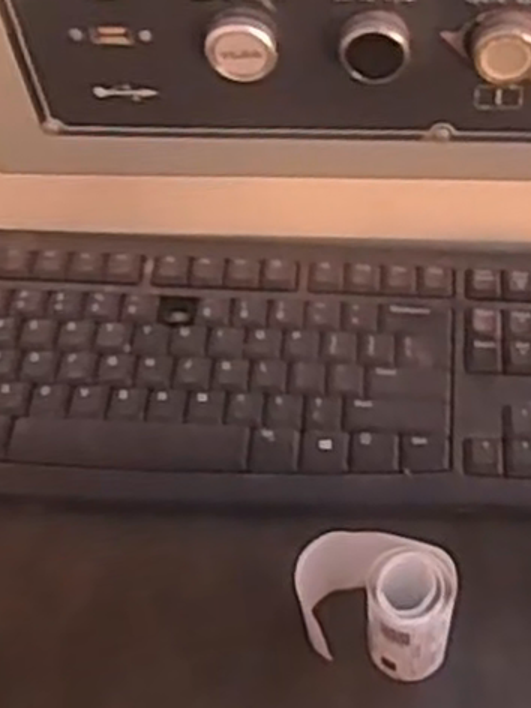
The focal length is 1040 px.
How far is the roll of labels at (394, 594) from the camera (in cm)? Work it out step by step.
Opposite edges: (295, 591), (458, 591)
Physical size ≈ 6.9 cm
Size in pixels = 458 - 295 = 163 px
Depth = focal length * physical size / size in pixels = 1040 * 6.9 / 163 = 44.0 cm
